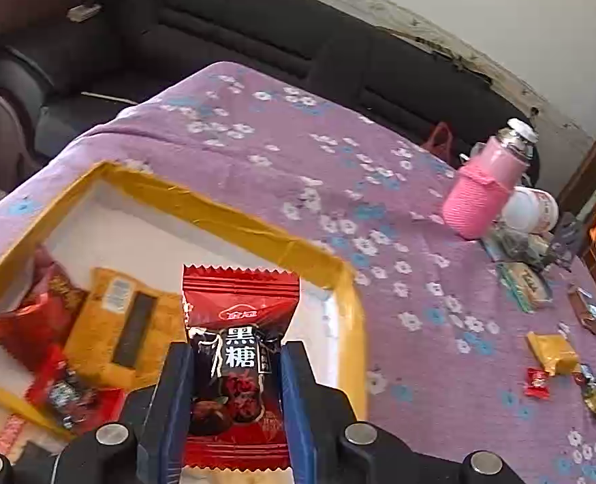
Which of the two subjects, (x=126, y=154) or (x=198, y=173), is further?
(x=198, y=173)

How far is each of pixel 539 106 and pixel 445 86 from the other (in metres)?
0.57

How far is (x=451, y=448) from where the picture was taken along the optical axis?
0.30 m

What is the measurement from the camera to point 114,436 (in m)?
0.07

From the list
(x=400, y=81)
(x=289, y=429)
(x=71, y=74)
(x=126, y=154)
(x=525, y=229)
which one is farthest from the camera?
(x=400, y=81)

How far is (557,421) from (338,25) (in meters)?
1.47

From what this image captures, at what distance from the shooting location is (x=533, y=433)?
1.155 ft

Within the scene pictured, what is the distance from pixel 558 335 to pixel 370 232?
0.30m

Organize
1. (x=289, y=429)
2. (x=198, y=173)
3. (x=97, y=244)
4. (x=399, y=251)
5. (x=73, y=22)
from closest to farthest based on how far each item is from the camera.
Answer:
(x=289, y=429), (x=97, y=244), (x=198, y=173), (x=399, y=251), (x=73, y=22)

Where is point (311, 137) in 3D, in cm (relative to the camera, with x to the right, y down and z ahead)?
(2.3, -15.7, 61.8)

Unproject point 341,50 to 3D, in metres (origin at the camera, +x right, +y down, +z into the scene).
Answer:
(0.179, -0.703, 1.439)

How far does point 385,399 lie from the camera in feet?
1.02

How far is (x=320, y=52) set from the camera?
143.6 centimetres

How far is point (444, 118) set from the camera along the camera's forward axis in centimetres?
152.9

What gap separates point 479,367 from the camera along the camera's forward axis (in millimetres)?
391

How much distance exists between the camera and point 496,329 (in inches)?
17.88

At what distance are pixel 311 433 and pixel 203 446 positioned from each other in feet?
0.12

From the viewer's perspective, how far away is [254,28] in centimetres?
139.2

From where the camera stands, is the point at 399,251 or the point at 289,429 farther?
the point at 399,251

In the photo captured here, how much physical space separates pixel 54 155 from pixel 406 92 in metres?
1.25

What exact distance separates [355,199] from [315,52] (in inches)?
45.75

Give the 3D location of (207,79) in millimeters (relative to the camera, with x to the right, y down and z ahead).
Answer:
(-134, -251, 604)

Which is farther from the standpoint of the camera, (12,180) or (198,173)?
(12,180)
